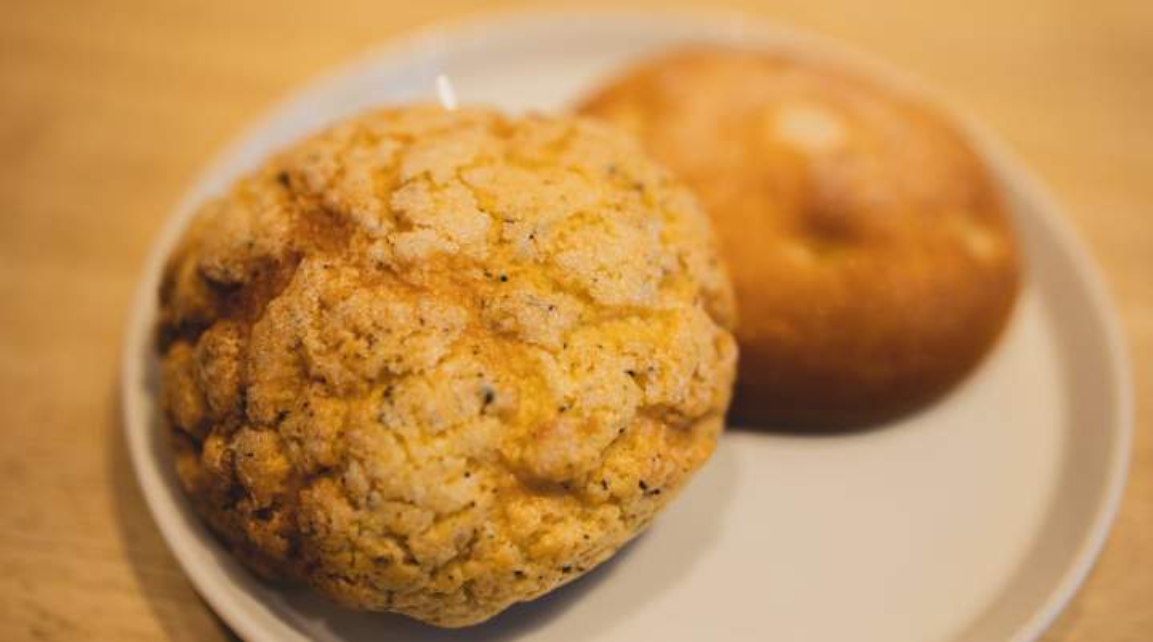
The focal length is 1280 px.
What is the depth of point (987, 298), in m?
0.281
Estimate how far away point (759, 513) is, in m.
0.263
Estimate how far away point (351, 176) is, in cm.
23.6
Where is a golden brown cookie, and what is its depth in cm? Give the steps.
Pixel: (442, 357)
Edge pixels: (168, 420), (731, 295)
Size in the image = √((731 - 168)² + (420 - 295)²) = 577 px
Real size ≈ 10.0 cm
Depth = focal length · real size / size in the image = 1280 · 10.0 / 577 = 22.2 cm
